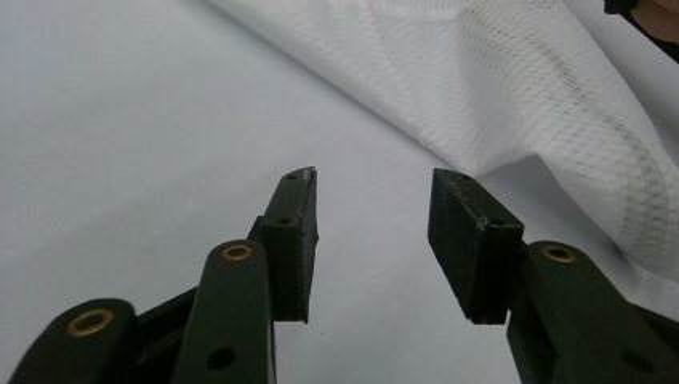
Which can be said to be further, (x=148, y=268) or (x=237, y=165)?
(x=237, y=165)

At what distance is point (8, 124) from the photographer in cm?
14.9

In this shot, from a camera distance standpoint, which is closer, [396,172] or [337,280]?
[337,280]

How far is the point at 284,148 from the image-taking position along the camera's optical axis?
187mm

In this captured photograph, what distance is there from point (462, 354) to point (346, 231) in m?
0.082

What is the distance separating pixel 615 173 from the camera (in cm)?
19.7

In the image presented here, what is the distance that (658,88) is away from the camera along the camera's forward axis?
1.159 feet

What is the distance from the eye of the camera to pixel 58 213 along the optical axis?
0.459 feet

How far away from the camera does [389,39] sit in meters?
0.254

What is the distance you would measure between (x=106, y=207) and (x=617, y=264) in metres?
0.299

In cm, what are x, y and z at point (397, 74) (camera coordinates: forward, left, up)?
(23.9, -4.0, 8.1)

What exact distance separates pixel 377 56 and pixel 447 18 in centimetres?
9.1

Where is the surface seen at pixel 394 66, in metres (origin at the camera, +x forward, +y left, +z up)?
(0.242, -0.038, 0.088)

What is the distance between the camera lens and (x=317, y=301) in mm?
157

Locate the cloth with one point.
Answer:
(561, 96)

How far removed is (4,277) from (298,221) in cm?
12.5

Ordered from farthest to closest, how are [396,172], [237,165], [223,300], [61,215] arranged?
[396,172] > [237,165] > [61,215] > [223,300]

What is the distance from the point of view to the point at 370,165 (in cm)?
19.9
